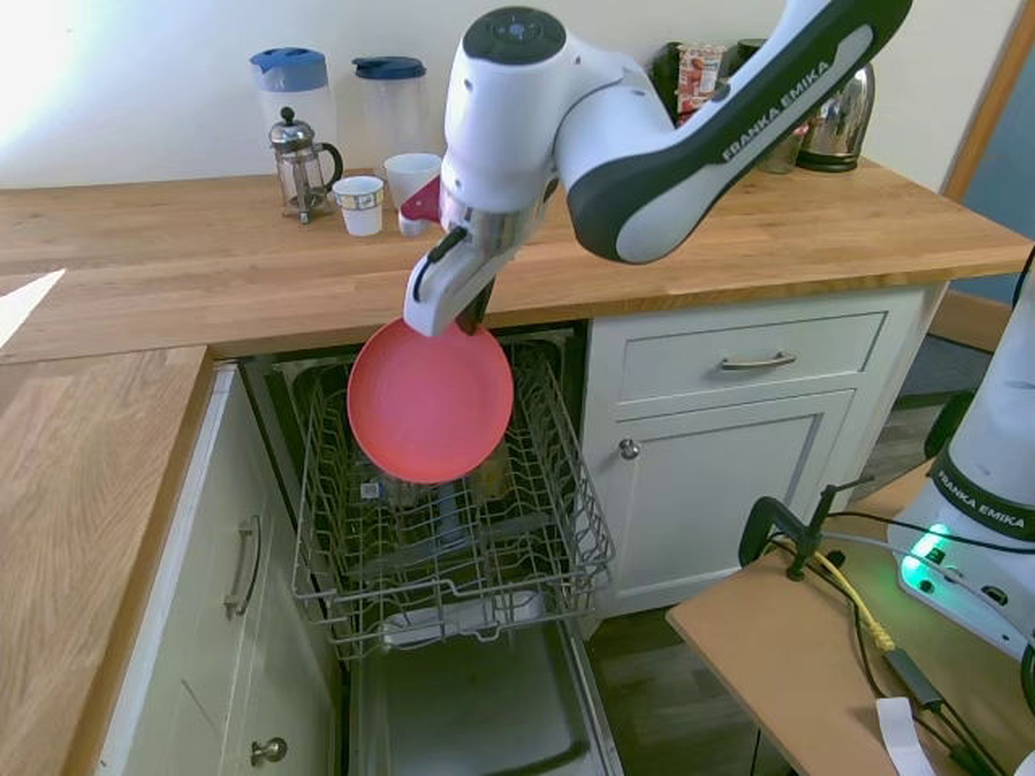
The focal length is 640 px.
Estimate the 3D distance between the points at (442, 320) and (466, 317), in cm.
11.9
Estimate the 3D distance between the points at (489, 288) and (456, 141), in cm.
21.7
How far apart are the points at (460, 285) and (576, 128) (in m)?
0.178
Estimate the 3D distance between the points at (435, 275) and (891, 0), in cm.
36.6
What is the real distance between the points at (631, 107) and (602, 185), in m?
0.073
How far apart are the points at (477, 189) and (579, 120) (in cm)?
9.7
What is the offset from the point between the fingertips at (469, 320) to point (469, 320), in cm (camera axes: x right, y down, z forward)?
0.1, 0.2, -1.7
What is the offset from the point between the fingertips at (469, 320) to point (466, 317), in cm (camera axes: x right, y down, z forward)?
-0.2, -0.2, -1.9
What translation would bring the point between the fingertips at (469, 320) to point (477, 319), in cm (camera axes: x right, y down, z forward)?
1.0, 0.0, -1.7
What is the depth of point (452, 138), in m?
0.494
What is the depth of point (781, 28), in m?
0.396
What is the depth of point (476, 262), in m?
0.597
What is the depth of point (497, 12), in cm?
45.4
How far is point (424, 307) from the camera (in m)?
0.577
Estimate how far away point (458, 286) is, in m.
0.589
